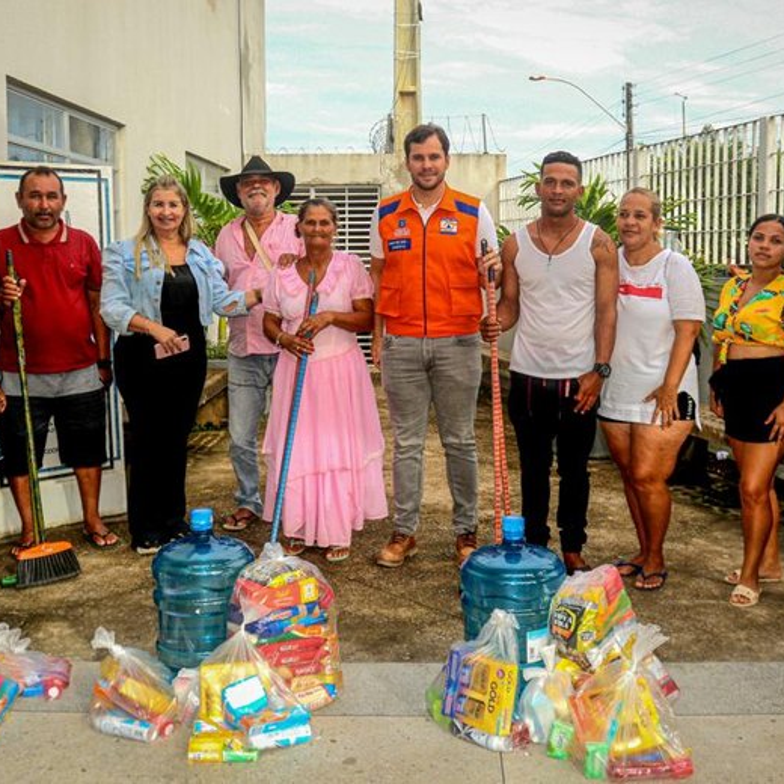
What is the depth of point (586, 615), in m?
3.244
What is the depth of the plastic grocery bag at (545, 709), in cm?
309.8
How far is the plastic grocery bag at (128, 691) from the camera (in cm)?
322.5
